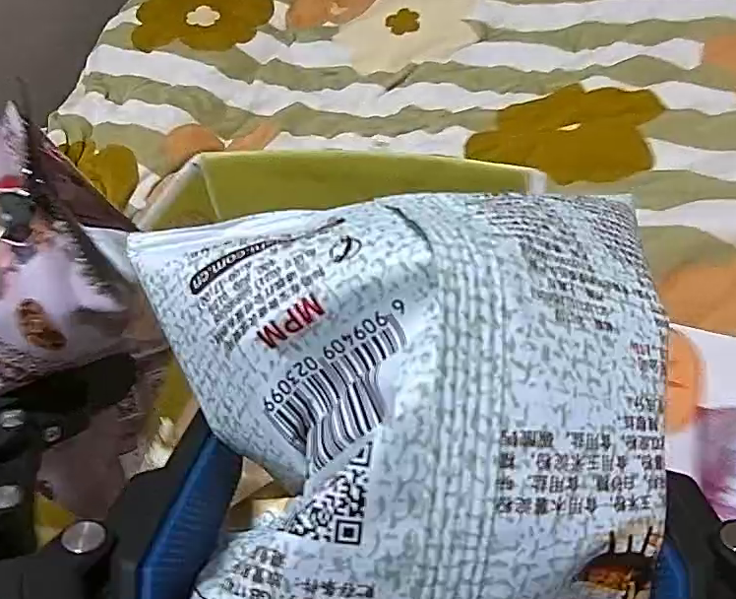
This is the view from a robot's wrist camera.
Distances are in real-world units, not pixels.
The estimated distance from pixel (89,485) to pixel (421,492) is 16.7 cm.
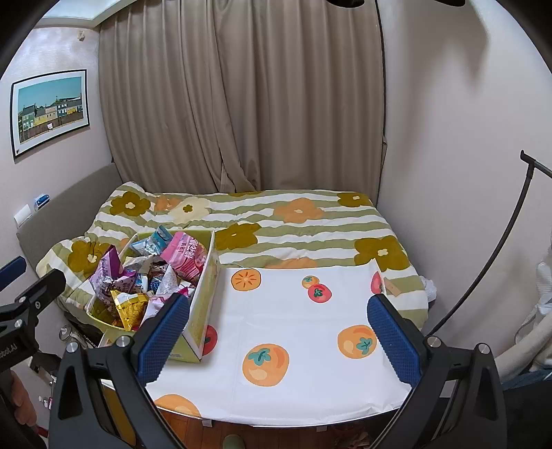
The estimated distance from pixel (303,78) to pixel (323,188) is 82.2 cm.
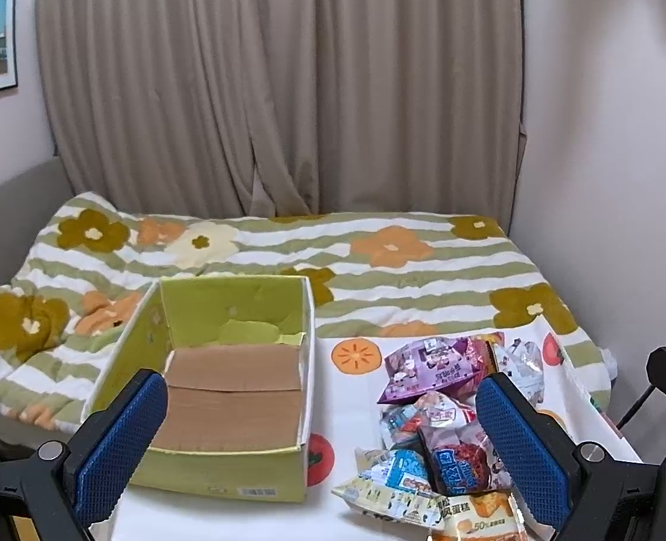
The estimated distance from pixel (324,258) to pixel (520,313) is 64.3 cm.
